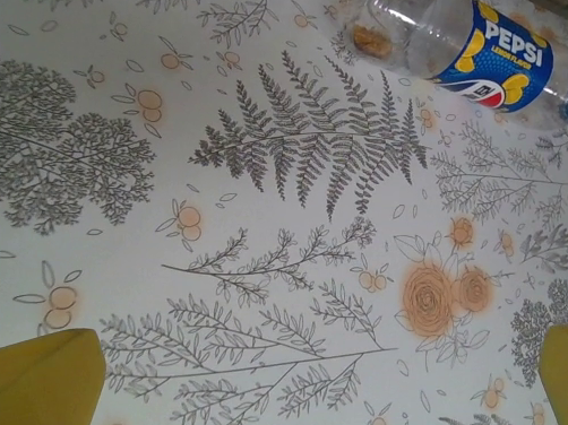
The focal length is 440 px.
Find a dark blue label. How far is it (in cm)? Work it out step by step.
Pixel: (501, 70)
Edge pixels: (478, 102), (518, 24)
Span in the image = √((518 - 478)² + (102 - 24)²) = 88 px
Actual span ≈ 5.3 cm
Depth = focal length · actual span / span in the image = 440 · 5.3 / 88 = 26.5 cm
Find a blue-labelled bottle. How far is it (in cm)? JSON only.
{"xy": [413, 22], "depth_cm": 25.6}
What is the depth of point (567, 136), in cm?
39.1
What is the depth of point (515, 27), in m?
0.275
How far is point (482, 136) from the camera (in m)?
0.332
